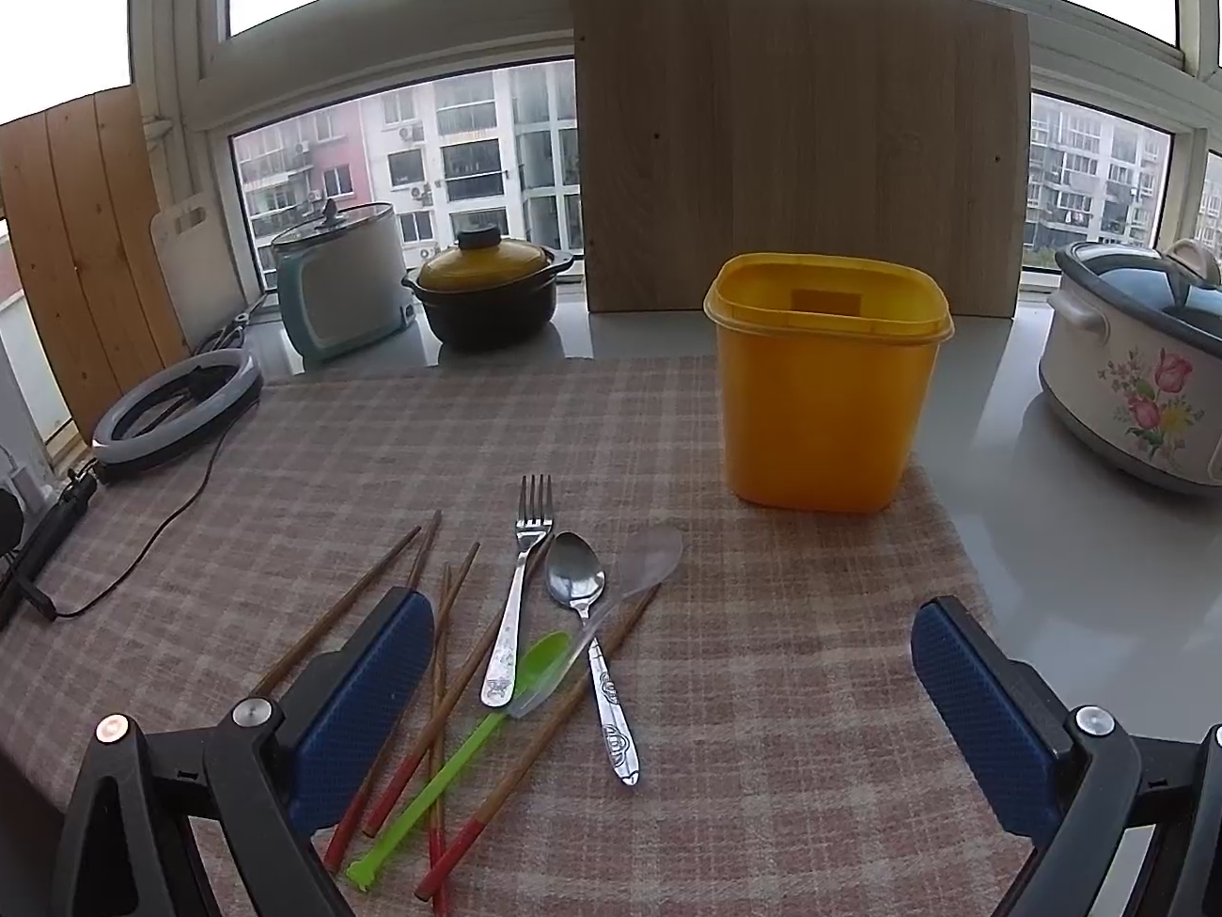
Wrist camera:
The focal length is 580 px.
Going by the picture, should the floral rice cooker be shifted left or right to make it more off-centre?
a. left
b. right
b
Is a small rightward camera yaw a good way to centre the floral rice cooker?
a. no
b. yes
b
